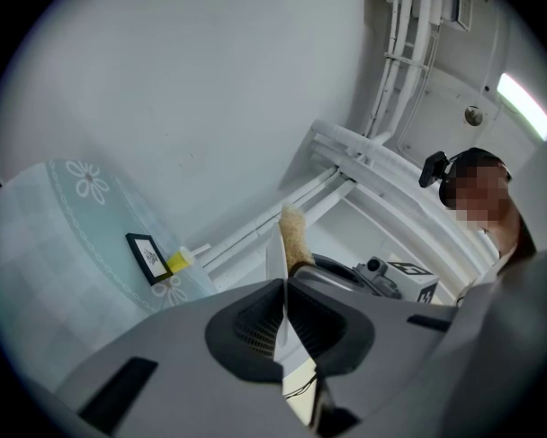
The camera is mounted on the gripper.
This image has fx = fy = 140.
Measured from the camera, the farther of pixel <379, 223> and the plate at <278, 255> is pixel <379, 223>.
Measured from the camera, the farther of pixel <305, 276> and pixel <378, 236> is pixel <378, 236>.
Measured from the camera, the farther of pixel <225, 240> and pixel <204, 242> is pixel <204, 242>.
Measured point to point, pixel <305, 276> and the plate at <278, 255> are 31 millimeters apart.
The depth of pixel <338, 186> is 1017 millimeters.
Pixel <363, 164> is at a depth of 907 millimeters.
